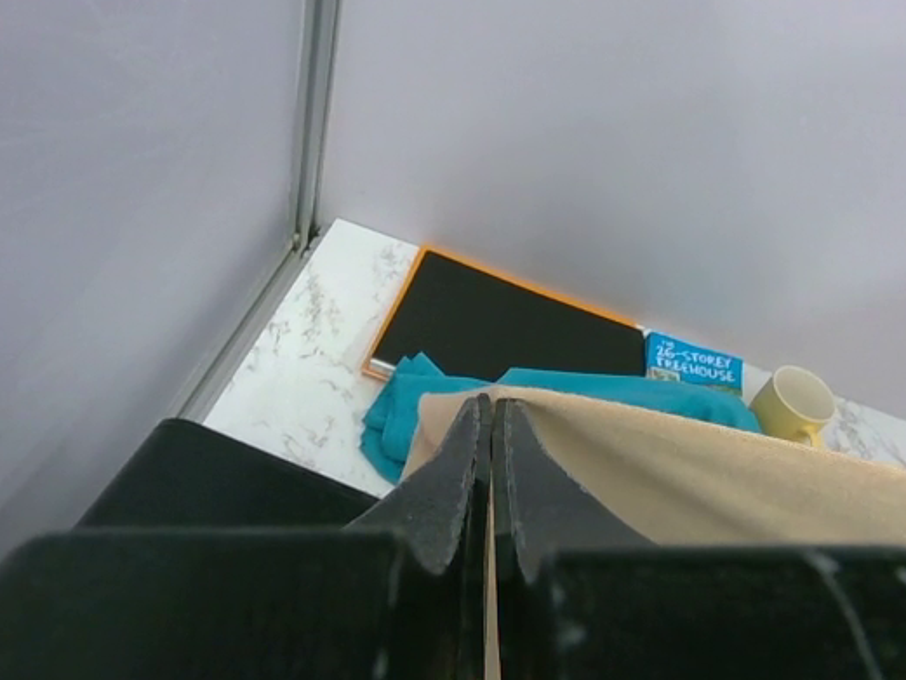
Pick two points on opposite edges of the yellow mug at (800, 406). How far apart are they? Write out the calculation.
Physical span ≈ 8.6 cm
Edges: (758, 391), (830, 418)
Apparent span = √((830 - 758)² + (418 - 391)²) = 77 px
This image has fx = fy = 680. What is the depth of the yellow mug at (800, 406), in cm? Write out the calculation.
Distance = focal length × physical span / apparent span = 680 × 8.6 / 77 = 75.9 cm
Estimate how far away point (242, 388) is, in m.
0.705
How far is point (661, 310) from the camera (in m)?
0.918
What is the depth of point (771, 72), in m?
0.684
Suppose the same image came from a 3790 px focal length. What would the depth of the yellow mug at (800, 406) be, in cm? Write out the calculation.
Distance = focal length × physical span / apparent span = 3790 × 8.6 / 77 = 423.3 cm
